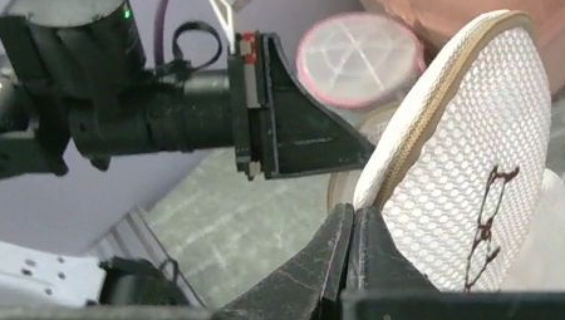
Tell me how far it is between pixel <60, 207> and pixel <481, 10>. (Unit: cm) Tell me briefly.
I'd say 65.4 centimeters.

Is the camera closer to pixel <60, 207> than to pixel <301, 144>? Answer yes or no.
no

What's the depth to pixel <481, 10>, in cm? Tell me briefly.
Roughly 54.8 centimeters.

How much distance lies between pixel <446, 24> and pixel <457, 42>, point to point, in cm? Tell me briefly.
Close to 51.5 centimeters.

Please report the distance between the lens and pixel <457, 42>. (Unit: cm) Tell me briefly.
Close to 15.6 centimeters.

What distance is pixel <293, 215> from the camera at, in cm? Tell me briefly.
Maybe 72.9 centimeters.

